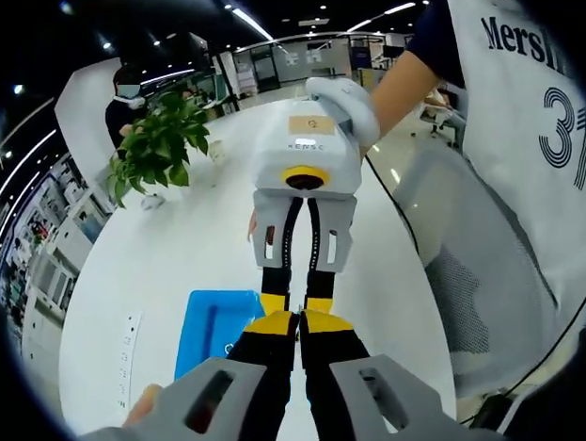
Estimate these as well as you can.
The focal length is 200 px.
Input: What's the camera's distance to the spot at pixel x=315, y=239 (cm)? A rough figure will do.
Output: 16 cm
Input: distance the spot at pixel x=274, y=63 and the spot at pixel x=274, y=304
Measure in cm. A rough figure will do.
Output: 646 cm
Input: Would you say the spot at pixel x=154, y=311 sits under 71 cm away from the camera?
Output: yes
